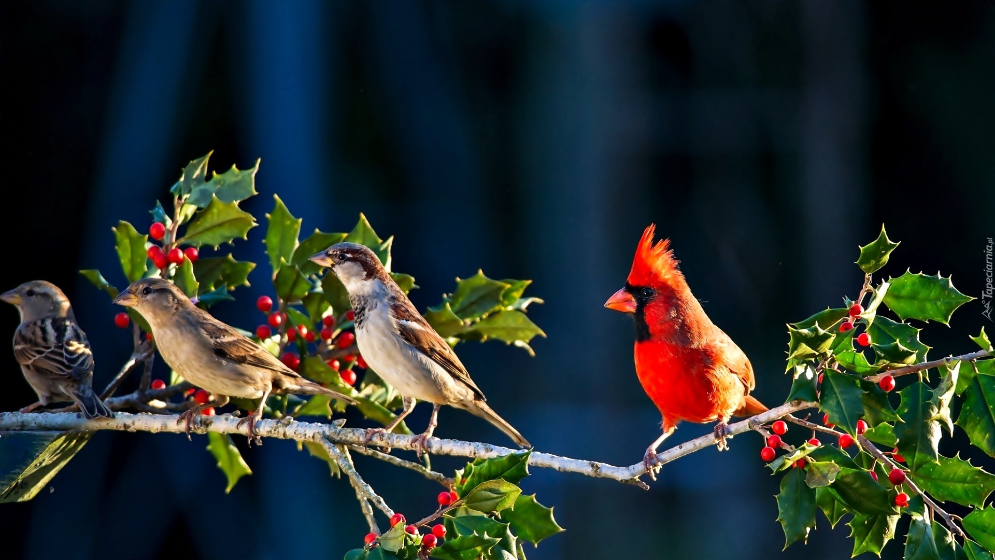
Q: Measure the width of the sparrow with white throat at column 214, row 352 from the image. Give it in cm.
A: Around 6.4 centimetres.
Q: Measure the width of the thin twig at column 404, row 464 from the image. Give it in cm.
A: Around 0.4 centimetres.
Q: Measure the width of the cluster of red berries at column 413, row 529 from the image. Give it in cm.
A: Around 2.4 centimetres.
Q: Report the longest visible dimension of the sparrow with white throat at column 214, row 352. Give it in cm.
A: Around 15.8 centimetres.
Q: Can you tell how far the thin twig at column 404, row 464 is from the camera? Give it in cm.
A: Around 87.0 centimetres.
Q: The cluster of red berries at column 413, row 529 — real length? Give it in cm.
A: Around 5.4 centimetres.
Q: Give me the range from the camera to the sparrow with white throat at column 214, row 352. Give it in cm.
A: Around 94.6 centimetres.
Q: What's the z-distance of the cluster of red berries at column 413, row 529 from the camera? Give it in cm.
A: Around 77.9 centimetres.
